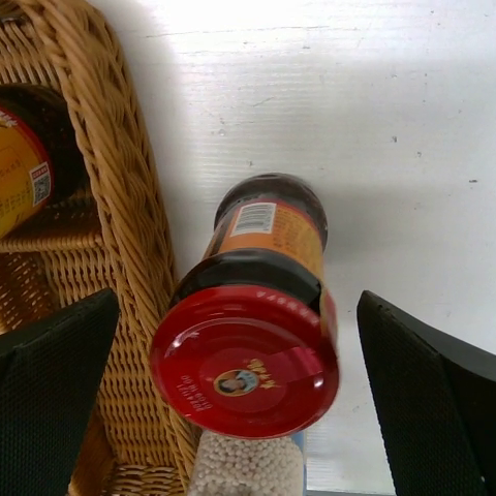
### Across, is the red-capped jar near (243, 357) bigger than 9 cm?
no

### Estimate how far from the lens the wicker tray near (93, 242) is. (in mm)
206

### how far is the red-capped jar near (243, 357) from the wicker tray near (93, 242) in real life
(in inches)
4.5

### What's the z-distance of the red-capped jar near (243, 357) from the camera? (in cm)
13.2

